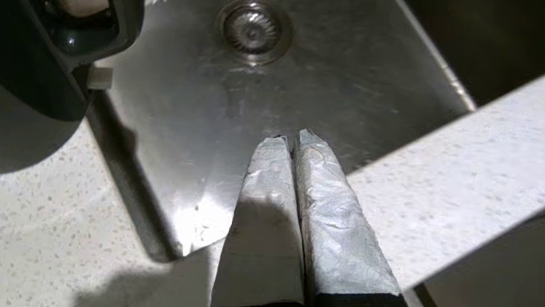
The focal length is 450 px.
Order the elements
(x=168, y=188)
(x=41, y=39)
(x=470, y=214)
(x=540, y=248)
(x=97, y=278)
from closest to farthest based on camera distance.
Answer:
(x=41, y=39)
(x=97, y=278)
(x=470, y=214)
(x=168, y=188)
(x=540, y=248)

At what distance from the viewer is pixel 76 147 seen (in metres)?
0.35

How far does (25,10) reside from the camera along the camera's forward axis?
0.777 ft

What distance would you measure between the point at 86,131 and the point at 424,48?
1.752 feet

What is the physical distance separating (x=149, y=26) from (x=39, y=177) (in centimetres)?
37.2

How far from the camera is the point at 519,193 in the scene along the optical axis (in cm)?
39.3

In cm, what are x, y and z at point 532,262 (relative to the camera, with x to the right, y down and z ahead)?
(41.7, 17.5, 73.9)

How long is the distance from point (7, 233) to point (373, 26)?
57.8 centimetres

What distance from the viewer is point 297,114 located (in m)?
0.64

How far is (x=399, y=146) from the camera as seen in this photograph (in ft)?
2.12

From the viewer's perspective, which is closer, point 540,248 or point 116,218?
point 116,218

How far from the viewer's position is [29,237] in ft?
1.04

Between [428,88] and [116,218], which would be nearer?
[116,218]

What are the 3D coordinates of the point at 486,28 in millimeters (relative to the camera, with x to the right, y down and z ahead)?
(278, -162, 612)

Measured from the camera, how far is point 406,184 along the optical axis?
1.246 feet

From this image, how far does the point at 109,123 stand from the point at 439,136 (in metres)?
0.40

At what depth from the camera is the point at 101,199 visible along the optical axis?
33.6cm
